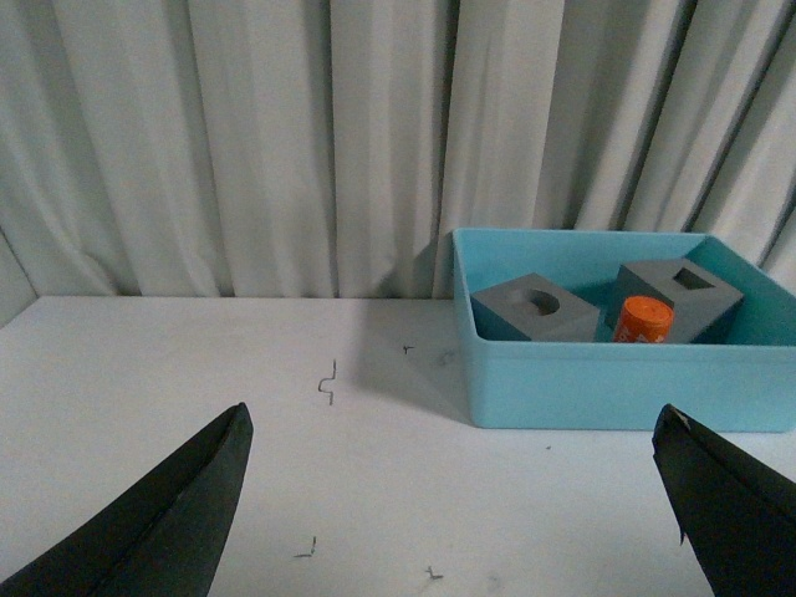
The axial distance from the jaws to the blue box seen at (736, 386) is 0.253 m.
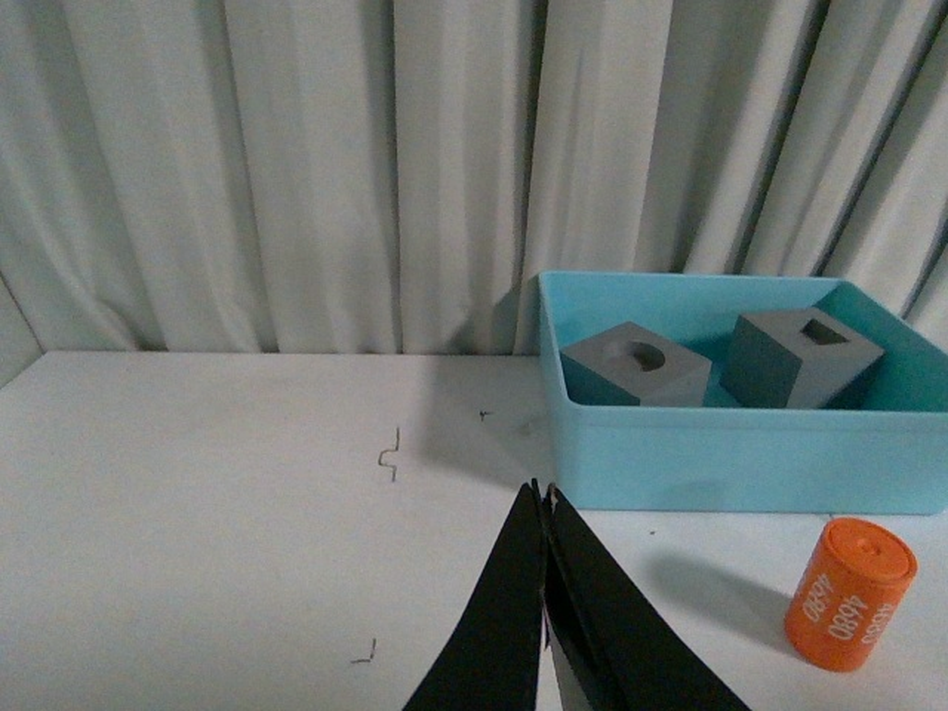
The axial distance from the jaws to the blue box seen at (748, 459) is 0.253 m.
